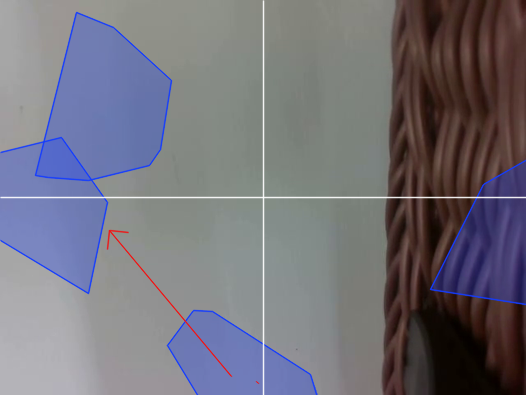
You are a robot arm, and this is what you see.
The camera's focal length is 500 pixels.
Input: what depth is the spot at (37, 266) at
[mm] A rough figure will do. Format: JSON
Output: {"estimate_mm": 175}
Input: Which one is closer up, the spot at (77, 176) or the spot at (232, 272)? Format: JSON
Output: {"estimate": "spot at (77, 176)"}
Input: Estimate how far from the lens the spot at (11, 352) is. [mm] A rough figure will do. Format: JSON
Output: {"estimate_mm": 175}
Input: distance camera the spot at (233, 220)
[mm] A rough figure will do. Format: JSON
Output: {"estimate_mm": 206}
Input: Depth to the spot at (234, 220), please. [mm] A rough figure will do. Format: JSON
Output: {"estimate_mm": 206}
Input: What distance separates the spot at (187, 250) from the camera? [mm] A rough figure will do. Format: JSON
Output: {"estimate_mm": 199}
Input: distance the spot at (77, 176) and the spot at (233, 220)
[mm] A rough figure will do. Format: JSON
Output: {"estimate_mm": 62}
